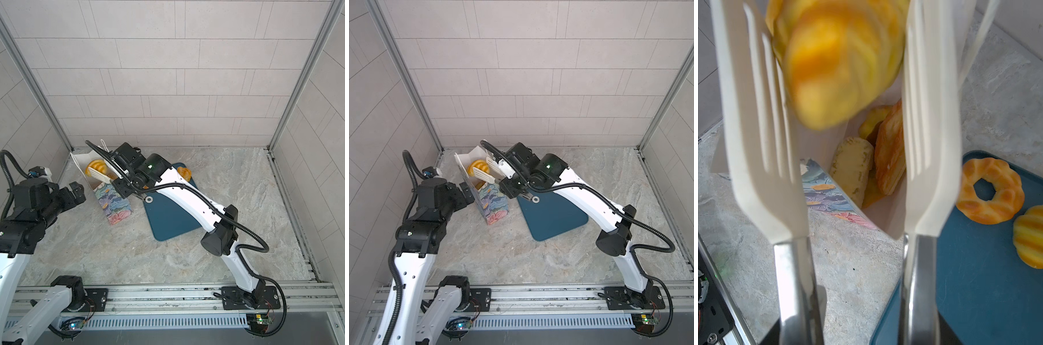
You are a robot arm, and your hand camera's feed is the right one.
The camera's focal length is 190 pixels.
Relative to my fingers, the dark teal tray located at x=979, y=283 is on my right.
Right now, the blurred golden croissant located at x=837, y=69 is 0.096 m from the gripper tips.
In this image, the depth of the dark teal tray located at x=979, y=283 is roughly 0.307 m.
